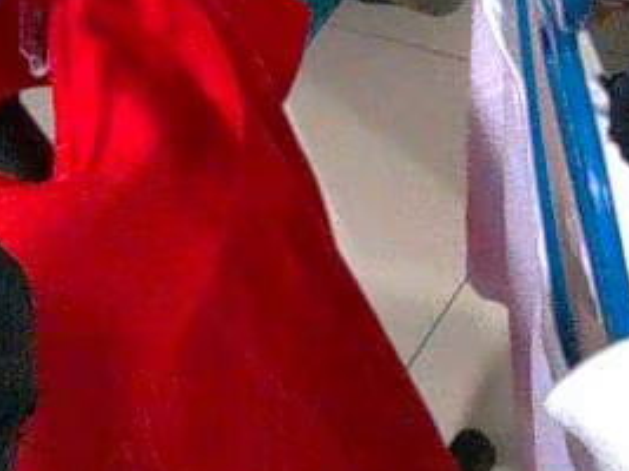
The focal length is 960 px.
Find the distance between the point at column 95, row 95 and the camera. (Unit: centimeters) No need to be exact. Roughly 28 cm.
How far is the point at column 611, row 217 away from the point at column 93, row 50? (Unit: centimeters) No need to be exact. roughly 22 cm
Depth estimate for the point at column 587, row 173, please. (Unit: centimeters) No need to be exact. That's 10 cm.
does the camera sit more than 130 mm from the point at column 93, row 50 yes
